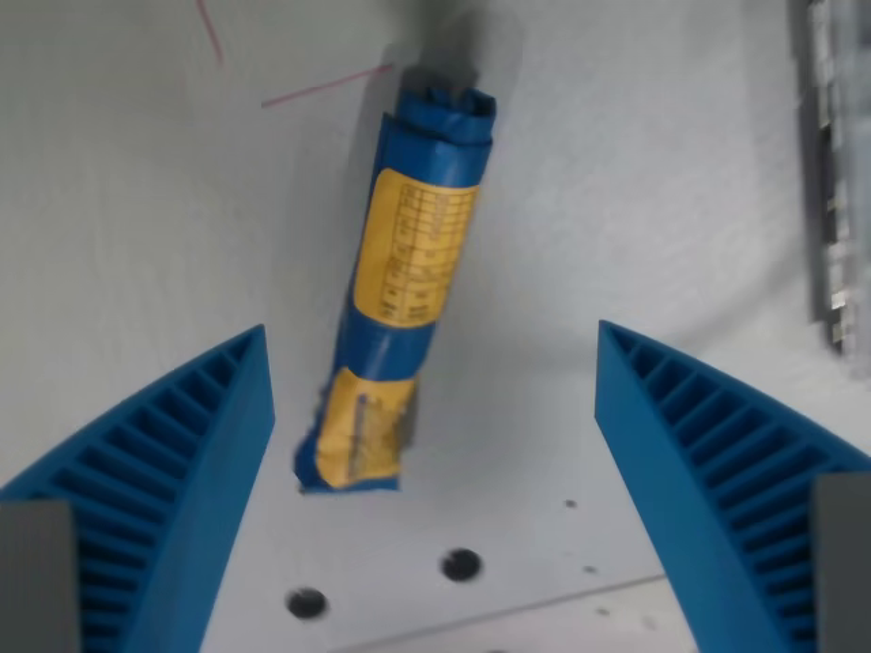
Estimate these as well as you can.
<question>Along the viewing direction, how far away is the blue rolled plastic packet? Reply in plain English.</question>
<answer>From the lens, the blue rolled plastic packet is about 0.243 metres away.</answer>
